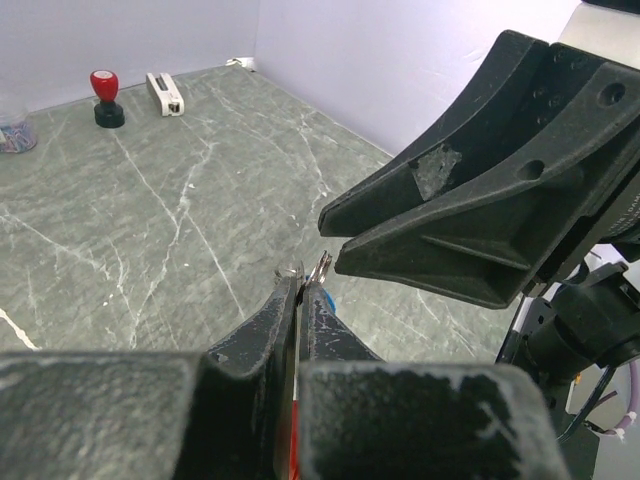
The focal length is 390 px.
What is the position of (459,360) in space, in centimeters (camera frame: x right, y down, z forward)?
(16.3, 13.7, 45.2)

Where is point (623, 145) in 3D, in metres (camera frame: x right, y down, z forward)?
(0.102, -0.033, 0.130)

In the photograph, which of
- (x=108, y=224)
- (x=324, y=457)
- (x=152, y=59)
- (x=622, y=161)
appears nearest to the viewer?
(x=324, y=457)

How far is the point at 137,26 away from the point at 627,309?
0.776 meters

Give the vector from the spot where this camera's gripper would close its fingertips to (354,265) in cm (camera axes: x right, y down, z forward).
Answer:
(1.3, -0.9, 1.0)

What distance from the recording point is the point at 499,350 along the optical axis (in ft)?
1.565

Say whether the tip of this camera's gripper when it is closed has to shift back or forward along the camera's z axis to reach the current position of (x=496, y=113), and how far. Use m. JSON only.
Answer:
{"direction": "forward", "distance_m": 0.019}

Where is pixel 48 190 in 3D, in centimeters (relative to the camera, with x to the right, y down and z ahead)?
(-33.4, -6.4, 47.8)

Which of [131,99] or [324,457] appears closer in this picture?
[324,457]

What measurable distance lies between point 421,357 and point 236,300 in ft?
0.717

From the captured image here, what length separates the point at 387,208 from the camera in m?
0.183

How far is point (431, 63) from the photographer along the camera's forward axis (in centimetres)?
66.4

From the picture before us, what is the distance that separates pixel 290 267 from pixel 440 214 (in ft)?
1.143

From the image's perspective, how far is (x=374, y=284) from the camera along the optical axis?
501 millimetres

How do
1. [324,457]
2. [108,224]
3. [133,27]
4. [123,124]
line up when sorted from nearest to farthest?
[324,457] < [108,224] < [123,124] < [133,27]

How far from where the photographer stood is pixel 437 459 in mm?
30

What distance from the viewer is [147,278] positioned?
428mm

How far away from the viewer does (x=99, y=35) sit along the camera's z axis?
60.4 cm

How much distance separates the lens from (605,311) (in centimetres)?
37.0

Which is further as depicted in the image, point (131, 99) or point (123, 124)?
point (131, 99)

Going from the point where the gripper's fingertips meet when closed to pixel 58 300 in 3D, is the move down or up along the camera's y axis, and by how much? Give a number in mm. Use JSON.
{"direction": "down", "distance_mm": 39}

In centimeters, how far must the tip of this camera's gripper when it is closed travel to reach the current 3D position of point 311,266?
34.7

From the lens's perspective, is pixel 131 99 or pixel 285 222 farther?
pixel 131 99

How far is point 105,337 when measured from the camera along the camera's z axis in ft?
1.224

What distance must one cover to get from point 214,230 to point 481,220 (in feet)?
1.299

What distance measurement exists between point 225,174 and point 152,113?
0.186 m

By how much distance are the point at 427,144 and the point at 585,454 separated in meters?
0.420
